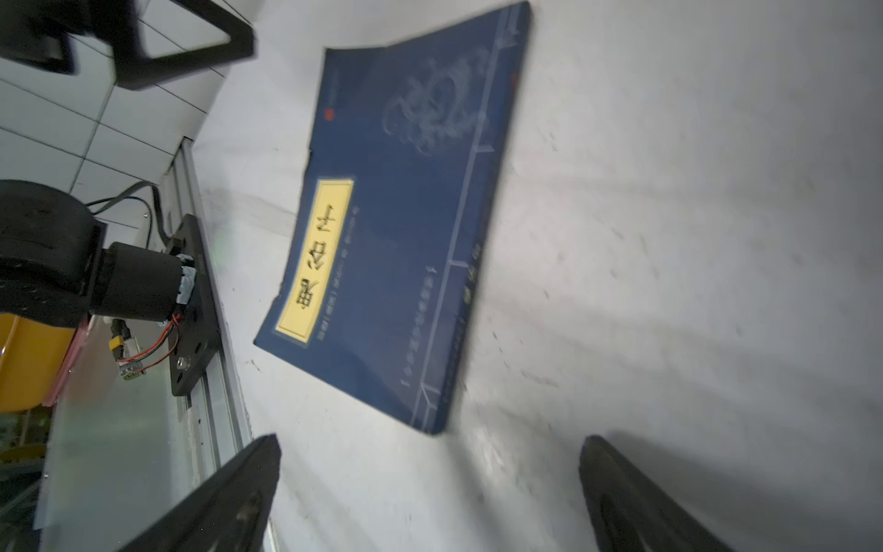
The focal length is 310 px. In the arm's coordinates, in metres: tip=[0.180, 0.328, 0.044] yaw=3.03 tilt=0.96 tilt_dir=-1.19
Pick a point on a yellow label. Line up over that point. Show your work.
Yellow label: pixel (301, 309)
Going straight down, the gripper lands at: (474, 440)
Offset right in the picture: about -0.102 m
Offset up in the picture: about 0.059 m
Picture right, in the arm's axes = (cos(yaw), sin(yaw)) = (cos(3.03), sin(3.03)) = (-0.994, 0.111)
Picture up, in the arm's axes = (-sin(yaw), cos(yaw)) = (-0.111, -0.994)
Move = offset right * picture right + offset up * picture up = -0.102 * (-0.994, 0.111) + 0.059 * (-0.111, -0.994) = (0.095, -0.070) m
New position = tip + move = (0.180, 0.328) + (0.095, -0.070) = (0.275, 0.258) m
Distance to move = sqrt(0.095^2 + (-0.070)^2) = 0.118 m
Lined up before moving (within 0.02 m)? 0.118 >= 0.02, so no
